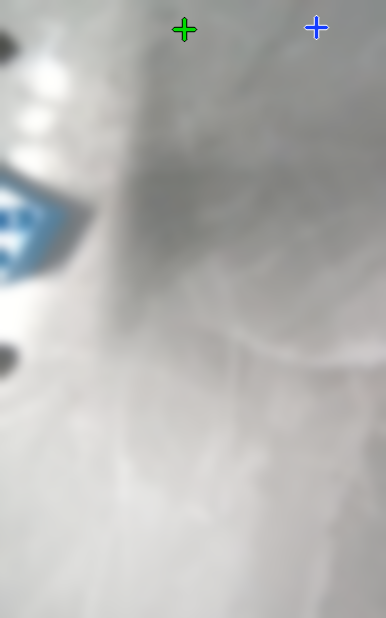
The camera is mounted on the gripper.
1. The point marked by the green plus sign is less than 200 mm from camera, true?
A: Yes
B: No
A
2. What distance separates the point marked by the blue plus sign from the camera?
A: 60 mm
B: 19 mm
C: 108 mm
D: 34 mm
C
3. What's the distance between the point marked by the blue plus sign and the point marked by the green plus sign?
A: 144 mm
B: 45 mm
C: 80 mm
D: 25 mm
B
